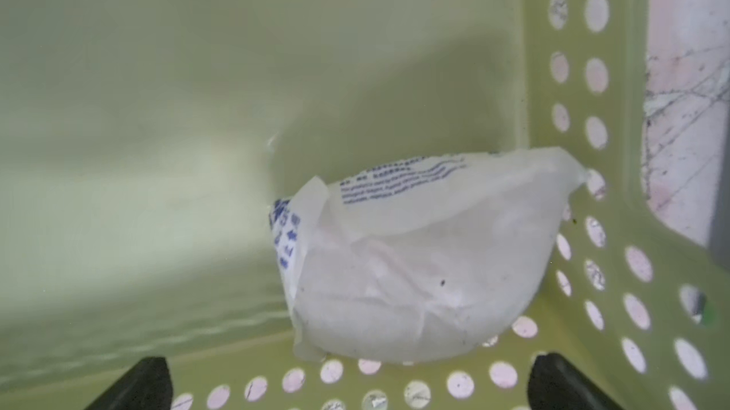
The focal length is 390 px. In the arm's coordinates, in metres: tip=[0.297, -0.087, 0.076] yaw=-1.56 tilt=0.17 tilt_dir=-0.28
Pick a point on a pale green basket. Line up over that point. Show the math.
Pale green basket: at (575, 74)
Going straight down, the gripper lands at: (346, 300)
Error right in the image ≈ 0.066 m
Error up in the image ≈ 0.065 m
Image right, in the arm's axes = (cos(yaw), sin(yaw)) = (cos(-1.56), sin(-1.56)) = (0.011, -1.000)
Image up, in the arm's axes = (-sin(yaw), cos(yaw)) = (1.000, 0.011)
Move = error right × image right + error up × image up = 0.066 × (0.011, -1.000) + 0.065 × (1.000, 0.011) = (0.066, -0.065) m
New position = tip + move = (0.297, -0.087) + (0.066, -0.065) = (0.363, -0.152) m
Length of the move = √(0.066² + (-0.065)²) = 0.093 m
Lined up to begin with (within 0.02 m)? 0.093 ≥ 0.02, so no
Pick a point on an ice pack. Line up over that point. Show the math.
Ice pack: at (422, 265)
Going straight down, the gripper lands at: (346, 300)
Error right in the image ≈ 0.023 m
Error up in the image ≈ 0.013 m
Image right, in the arm's axes = (cos(yaw), sin(yaw)) = (cos(-1.56), sin(-1.56)) = (0.011, -1.000)
Image up, in the arm's axes = (-sin(yaw), cos(yaw)) = (1.000, 0.011)
Move = error right × image right + error up × image up = 0.023 × (0.011, -1.000) + 0.013 × (1.000, 0.011) = (0.013, -0.023) m
New position = tip + move = (0.297, -0.087) + (0.013, -0.023) = (0.310, -0.110) m
Length of the move = √(0.013² + (-0.023)²) = 0.026 m
Lined up to begin with (within 0.02 m)? 0.026 ≥ 0.02, so no
